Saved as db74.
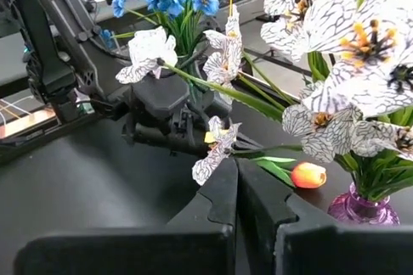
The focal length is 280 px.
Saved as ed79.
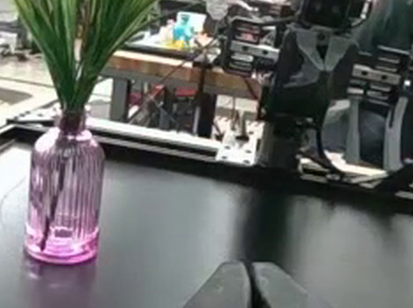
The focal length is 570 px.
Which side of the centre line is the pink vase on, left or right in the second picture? Left
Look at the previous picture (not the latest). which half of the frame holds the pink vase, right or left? Right
